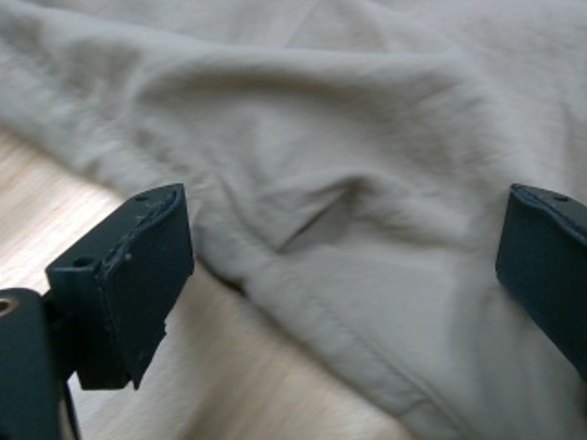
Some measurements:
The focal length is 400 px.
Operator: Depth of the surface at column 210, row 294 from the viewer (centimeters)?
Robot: The depth of the surface at column 210, row 294 is 9.5 centimeters.
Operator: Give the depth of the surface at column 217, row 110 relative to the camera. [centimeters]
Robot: The surface at column 217, row 110 sits 11.4 centimeters from the camera.
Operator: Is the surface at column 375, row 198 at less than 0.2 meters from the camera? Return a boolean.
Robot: True
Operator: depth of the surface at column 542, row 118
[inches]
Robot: The distance between the lens and the surface at column 542, row 118 is 4.5 inches.
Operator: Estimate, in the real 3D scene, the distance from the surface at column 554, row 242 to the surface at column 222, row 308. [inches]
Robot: The direct distance between the surface at column 554, row 242 and the surface at column 222, row 308 works out to 2.9 inches.
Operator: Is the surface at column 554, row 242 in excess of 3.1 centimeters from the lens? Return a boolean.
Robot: True
